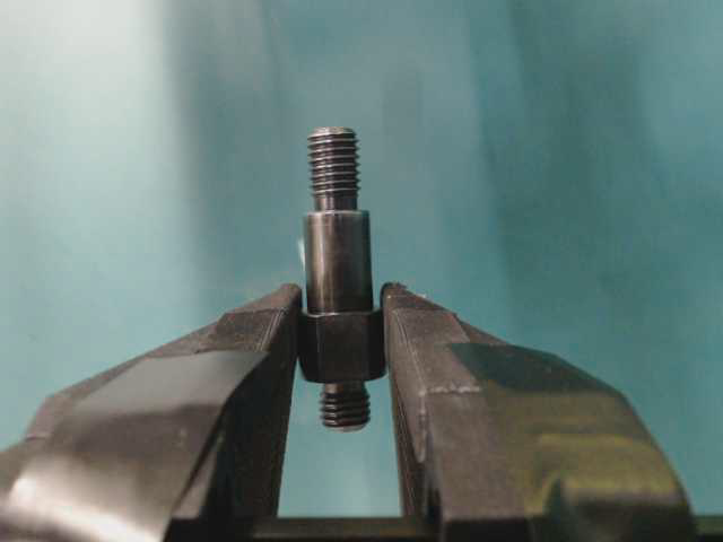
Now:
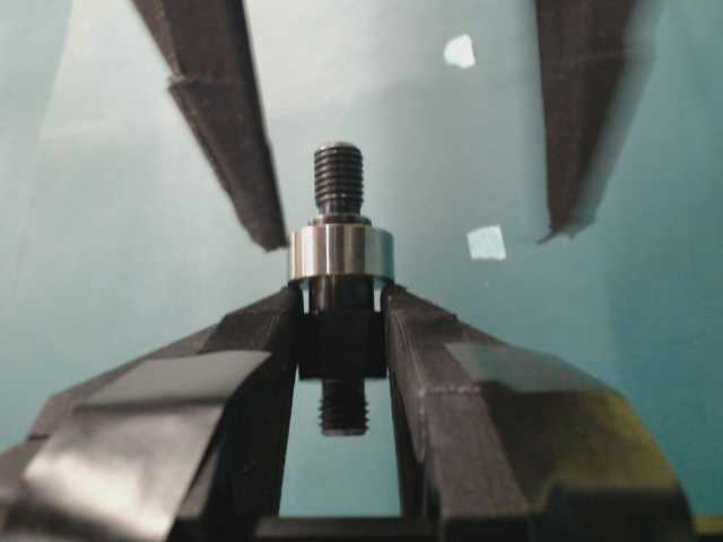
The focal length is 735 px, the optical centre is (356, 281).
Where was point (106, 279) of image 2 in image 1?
out of view
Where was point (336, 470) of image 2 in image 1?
[149, 271]
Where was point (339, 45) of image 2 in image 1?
out of view
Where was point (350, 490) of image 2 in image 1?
[164, 291]
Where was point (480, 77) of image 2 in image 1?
out of view
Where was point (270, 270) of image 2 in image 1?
[58, 44]
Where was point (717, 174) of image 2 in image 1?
out of view
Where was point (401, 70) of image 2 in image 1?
out of view
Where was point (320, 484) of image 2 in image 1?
[132, 286]
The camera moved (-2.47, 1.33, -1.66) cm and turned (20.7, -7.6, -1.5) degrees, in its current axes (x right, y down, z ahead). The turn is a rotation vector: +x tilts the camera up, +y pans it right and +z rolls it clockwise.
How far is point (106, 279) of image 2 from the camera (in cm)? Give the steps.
Match in image 1: out of view, so can't triangulate
Estimated depth ~ 24.0 cm
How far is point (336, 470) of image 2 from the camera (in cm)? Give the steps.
Match in image 1: (149, 271)
Lens distortion: small
Without the rotation = (149, 271) rotated by (-20.7, 7.6, 1.5) degrees = (239, 539)
Shift in x = 239 - 336 = -97 px
Pixels from centre = 239 - 356 = -117 px
Depth = (focal length * move right - pixels from centre * move ahead) / shift = (735 * (-2.47) - (-117) * (-1.66)) / (-97) = (-1815.45 - 194.22) / (-97) = -2009.67 / (-97) = 20.7 cm
